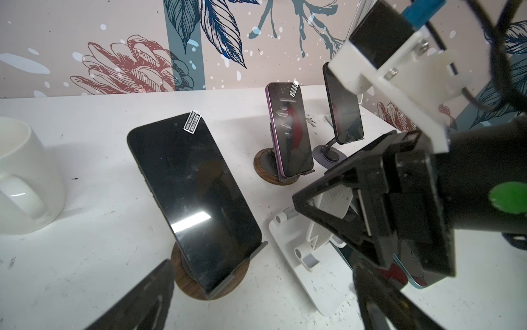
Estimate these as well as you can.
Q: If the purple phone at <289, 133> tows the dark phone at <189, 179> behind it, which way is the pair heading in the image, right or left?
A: Right
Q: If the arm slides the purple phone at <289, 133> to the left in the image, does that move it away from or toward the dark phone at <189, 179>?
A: Toward
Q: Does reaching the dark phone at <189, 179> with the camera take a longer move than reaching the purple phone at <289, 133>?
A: No
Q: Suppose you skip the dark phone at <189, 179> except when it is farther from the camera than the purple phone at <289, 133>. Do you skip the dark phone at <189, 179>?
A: Yes
